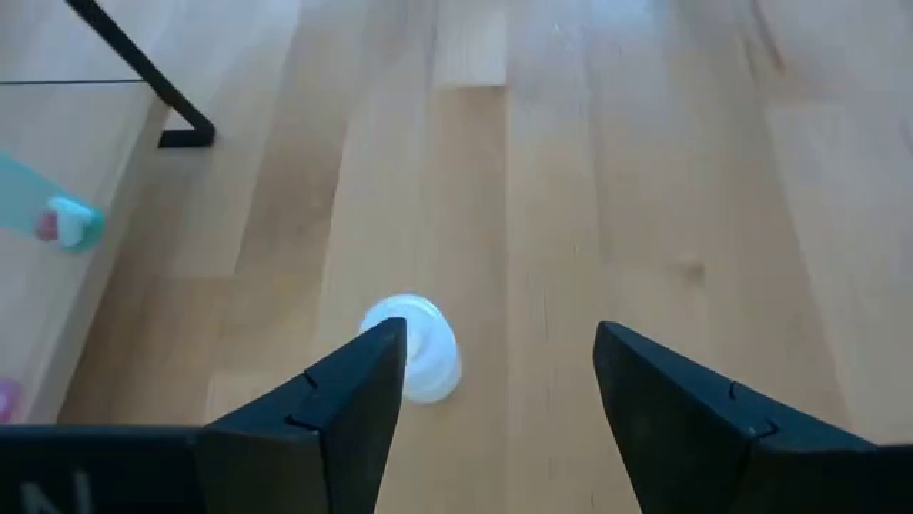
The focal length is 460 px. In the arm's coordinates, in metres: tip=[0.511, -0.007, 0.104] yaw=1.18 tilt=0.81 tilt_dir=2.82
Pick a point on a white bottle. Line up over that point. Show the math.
White bottle: at (432, 350)
Where the gripper would land: (501, 410)
Error right in the image: about -0.024 m
Error up in the image: about 0.015 m
Image right, in the arm's axes = (cos(yaw), sin(yaw)) = (cos(1.18), sin(1.18)) = (0.381, 0.925)
Image up, in the arm's axes = (-sin(yaw), cos(yaw)) = (-0.925, 0.381)
Move = error right * image right + error up * image up = -0.024 * (0.381, 0.925) + 0.015 * (-0.925, 0.381) = (-0.023, -0.016) m
New position = tip + move = (0.511, -0.007) + (-0.023, -0.016) = (0.488, -0.023) m
Length of the move = sqrt((-0.023)^2 + (-0.016)^2) = 0.028 m
Already lined up (within 0.02 m)? 0.028 >= 0.02, so no
